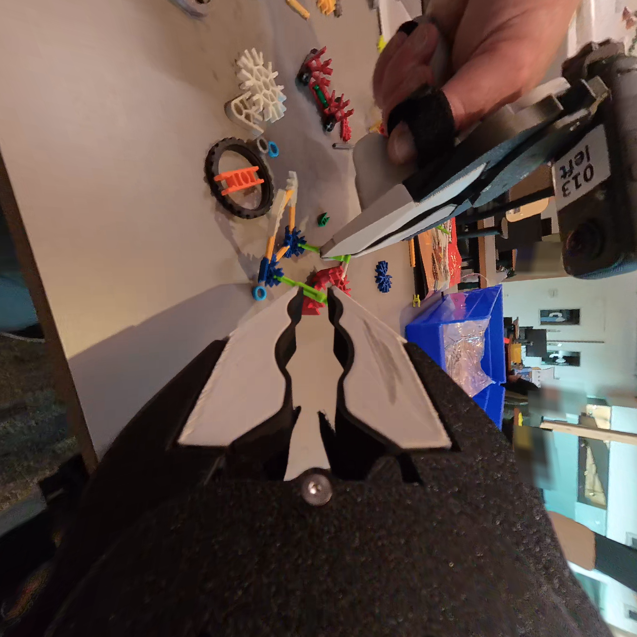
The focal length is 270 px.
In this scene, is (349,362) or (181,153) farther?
(181,153)

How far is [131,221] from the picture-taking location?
11.8 centimetres

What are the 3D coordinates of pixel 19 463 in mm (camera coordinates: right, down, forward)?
(-641, 311, 573)

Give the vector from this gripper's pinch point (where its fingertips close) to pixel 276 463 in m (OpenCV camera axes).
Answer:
(-0.029, 0.113, 0.028)

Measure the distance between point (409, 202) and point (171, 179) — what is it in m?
0.123

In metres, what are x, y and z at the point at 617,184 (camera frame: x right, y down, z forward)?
(0.151, -0.068, 0.135)

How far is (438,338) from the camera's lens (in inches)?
13.52

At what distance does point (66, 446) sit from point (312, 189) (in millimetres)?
827

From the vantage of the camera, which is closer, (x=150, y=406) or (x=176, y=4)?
(x=150, y=406)

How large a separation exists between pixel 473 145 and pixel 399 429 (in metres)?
0.139

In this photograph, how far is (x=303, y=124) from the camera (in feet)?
0.699

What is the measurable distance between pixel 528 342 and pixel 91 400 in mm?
6159

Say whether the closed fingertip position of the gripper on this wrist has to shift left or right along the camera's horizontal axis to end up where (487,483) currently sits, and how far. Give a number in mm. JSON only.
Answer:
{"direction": "right", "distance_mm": 35}

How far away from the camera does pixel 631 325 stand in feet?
16.377

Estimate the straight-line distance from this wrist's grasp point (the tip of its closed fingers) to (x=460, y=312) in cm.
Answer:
30.3

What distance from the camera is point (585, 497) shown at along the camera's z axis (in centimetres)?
475.4

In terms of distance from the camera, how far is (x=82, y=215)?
105 millimetres

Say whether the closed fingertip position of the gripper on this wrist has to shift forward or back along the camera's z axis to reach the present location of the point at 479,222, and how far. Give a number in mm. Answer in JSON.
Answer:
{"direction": "forward", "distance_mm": 1356}

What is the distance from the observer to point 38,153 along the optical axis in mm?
96

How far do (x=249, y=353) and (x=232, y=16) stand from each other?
0.690 ft

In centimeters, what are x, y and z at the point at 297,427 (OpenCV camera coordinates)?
(-1.6, 8.2, 20.1)

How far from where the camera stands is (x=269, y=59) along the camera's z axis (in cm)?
18.5

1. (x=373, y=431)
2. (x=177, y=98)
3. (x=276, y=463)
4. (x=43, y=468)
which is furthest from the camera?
(x=43, y=468)

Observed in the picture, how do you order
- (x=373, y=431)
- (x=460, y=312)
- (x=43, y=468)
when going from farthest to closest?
(x=43, y=468) > (x=460, y=312) > (x=373, y=431)

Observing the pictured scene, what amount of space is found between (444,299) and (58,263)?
553mm

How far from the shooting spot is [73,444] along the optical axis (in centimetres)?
64.1

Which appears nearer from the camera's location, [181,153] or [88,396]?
[88,396]
